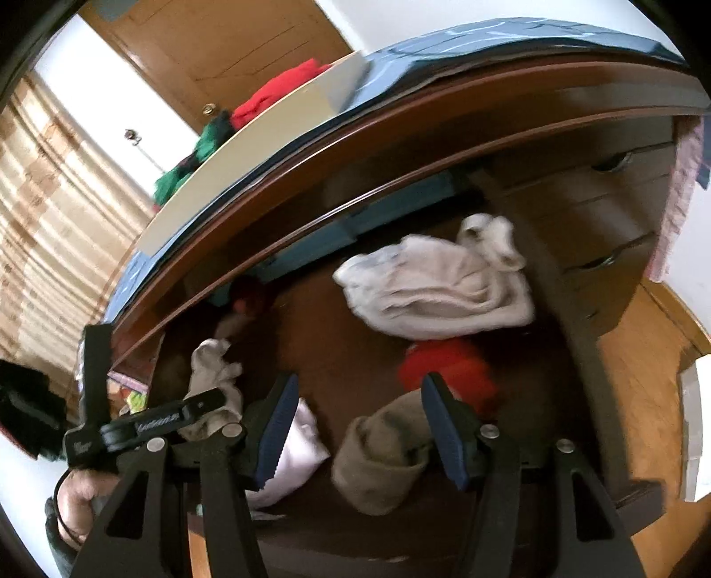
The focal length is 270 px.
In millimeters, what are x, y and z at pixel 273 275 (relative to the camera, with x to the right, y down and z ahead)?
(-109, -39, 333)

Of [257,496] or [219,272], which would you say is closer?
[257,496]

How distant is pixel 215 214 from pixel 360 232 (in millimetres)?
165

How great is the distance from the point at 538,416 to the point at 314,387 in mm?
176

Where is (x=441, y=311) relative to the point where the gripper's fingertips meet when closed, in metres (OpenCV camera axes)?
(0.049, -0.034, 0.034)

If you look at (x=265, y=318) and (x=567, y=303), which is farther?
(x=265, y=318)

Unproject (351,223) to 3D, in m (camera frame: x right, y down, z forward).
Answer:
(-0.009, -0.089, 0.286)

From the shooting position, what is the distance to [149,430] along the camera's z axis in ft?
0.419

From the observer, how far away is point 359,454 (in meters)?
0.133

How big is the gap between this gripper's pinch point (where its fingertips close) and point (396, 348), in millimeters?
83

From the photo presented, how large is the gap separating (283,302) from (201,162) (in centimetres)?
18.2

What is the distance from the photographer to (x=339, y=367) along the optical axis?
224 mm

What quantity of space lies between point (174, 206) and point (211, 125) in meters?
0.097

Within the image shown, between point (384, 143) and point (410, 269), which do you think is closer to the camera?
point (384, 143)

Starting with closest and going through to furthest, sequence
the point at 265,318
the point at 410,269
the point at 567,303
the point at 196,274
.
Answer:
the point at 567,303
the point at 410,269
the point at 196,274
the point at 265,318

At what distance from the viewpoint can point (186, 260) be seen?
0.185 m

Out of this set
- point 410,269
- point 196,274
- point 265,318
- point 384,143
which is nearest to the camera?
point 384,143

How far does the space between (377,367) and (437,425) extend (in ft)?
0.384

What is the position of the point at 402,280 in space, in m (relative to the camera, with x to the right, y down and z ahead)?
(0.027, -0.017, 0.174)

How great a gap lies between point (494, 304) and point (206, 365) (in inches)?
11.21

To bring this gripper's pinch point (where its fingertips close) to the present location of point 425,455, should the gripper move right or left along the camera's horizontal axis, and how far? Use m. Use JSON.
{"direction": "right", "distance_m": 0.037}

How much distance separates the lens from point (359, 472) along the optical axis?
0.134 meters

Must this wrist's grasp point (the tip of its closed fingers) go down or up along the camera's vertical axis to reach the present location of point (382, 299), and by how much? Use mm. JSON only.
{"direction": "up", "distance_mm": 41}

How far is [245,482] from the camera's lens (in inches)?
2.38

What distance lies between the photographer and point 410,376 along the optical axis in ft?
0.580

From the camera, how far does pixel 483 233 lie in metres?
0.147

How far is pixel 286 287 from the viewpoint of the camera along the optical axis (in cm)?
32.1
